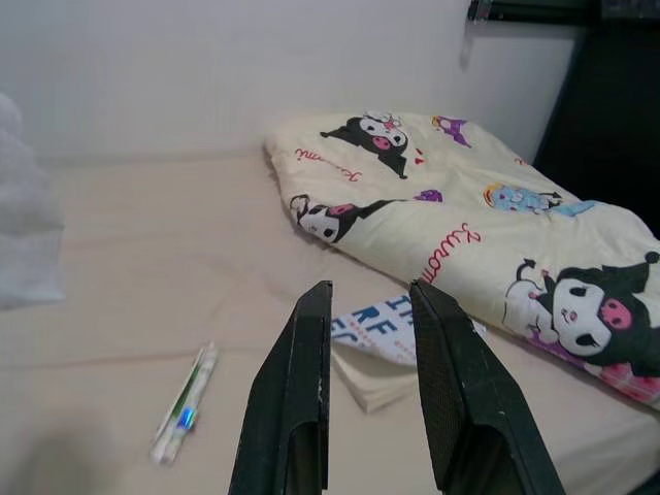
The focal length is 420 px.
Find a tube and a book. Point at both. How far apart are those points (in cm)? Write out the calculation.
Tube: pixel (184, 401), depth ~ 48.0 cm
Book: pixel (397, 335), depth ~ 57.4 cm
Offset across the image ~ 26.5 cm
Depth offset = 57.4 - 48.0 = 9.4 cm
Straight-line distance = sqrt(offset across the image**2 + depth offset**2) = sqrt(26.5**2 + 9.4**2) = 28.1 cm
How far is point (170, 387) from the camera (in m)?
0.49
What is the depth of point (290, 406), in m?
0.07
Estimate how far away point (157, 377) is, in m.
0.50
